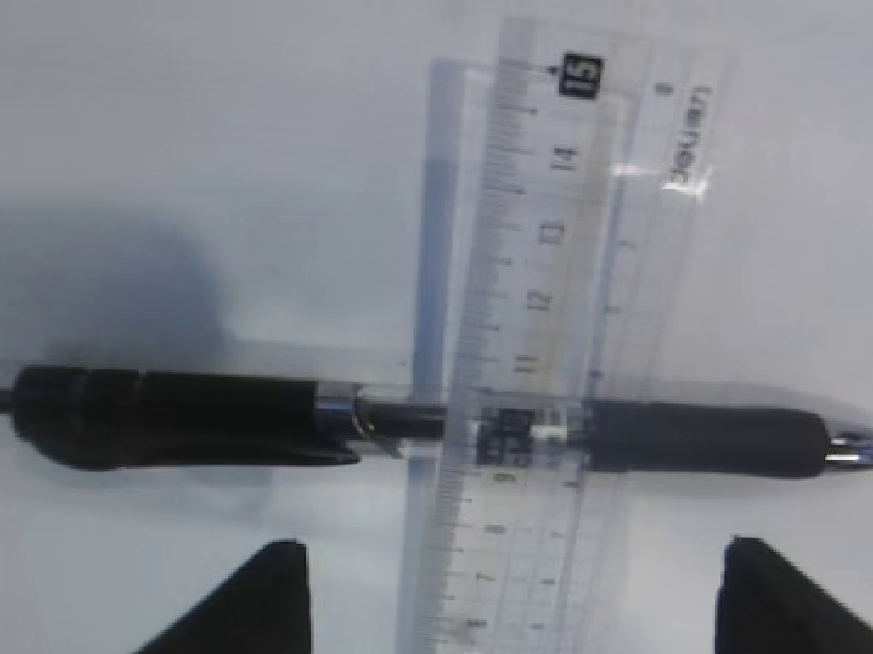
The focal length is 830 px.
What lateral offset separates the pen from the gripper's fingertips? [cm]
left 6.2

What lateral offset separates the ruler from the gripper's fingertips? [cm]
right 1.1

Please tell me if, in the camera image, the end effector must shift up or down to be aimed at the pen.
up

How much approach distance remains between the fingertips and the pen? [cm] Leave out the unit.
1.1

